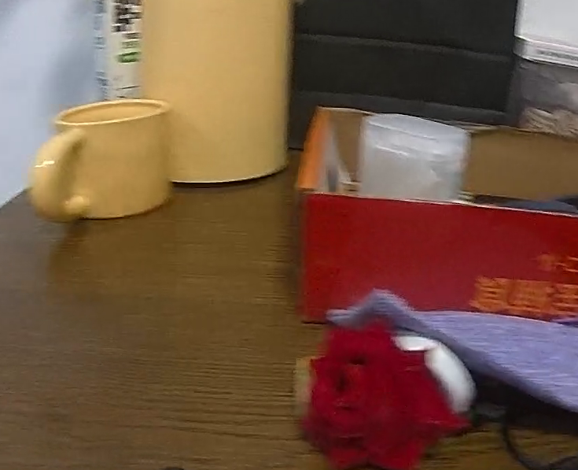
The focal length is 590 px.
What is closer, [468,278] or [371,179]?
[468,278]

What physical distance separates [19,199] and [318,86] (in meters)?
0.323

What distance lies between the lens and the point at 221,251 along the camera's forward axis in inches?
15.23

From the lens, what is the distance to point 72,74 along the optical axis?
76.4 centimetres

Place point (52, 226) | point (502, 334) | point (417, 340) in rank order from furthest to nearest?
point (52, 226), point (502, 334), point (417, 340)

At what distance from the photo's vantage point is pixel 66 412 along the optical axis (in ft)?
0.765

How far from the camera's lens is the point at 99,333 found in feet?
0.963

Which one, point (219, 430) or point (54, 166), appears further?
point (54, 166)

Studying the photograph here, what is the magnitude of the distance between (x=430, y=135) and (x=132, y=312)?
8.11 inches

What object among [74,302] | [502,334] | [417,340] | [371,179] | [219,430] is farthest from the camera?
[371,179]

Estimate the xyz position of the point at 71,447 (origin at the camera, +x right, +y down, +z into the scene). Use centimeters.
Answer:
(-8.9, 8.0, 21.3)

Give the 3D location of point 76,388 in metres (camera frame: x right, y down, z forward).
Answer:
(-0.098, 0.066, 0.249)

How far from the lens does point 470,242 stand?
0.888 feet

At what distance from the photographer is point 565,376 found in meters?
0.218

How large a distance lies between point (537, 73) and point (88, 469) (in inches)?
21.63

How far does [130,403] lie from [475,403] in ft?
0.476

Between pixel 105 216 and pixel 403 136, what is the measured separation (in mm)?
232

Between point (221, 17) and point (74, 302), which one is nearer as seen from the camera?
point (74, 302)

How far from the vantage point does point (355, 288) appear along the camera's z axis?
288mm

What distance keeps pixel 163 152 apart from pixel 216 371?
0.813 ft

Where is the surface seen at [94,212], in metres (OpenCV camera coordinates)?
(-0.151, -0.021, 0.440)

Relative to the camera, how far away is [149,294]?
33.1 centimetres

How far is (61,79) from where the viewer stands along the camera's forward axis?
769 millimetres
